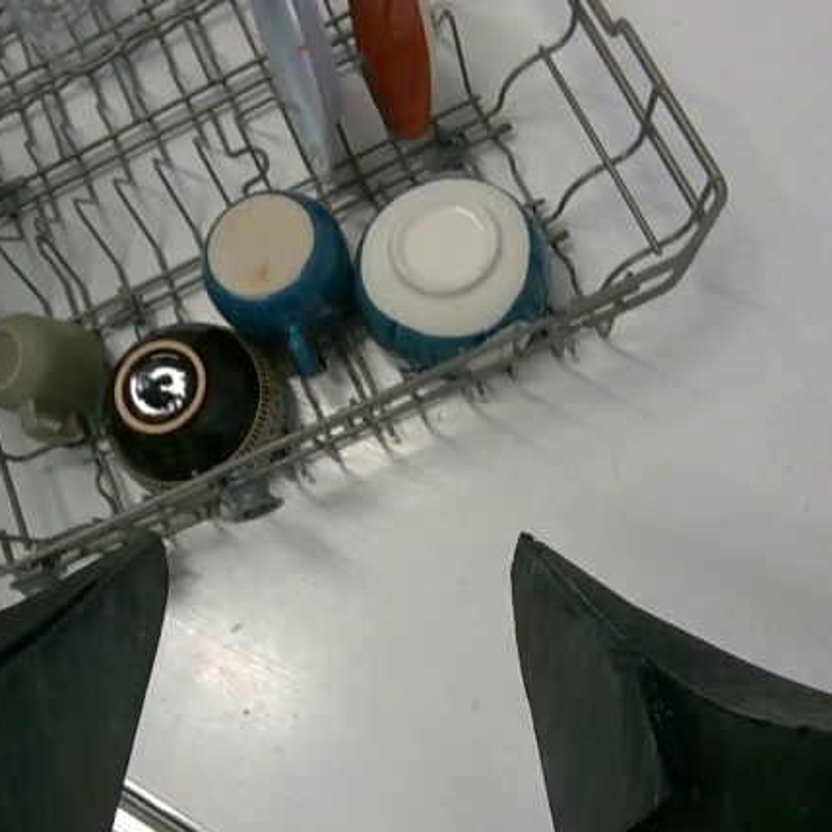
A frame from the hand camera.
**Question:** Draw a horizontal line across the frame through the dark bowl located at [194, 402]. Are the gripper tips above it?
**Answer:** no

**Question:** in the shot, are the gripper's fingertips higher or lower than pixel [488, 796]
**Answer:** higher

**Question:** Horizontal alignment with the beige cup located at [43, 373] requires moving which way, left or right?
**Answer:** left

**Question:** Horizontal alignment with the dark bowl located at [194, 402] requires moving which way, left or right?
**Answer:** left

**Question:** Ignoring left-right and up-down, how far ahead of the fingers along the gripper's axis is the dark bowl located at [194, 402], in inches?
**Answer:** about 8.1 in

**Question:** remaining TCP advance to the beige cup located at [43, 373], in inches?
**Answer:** about 9.7 in

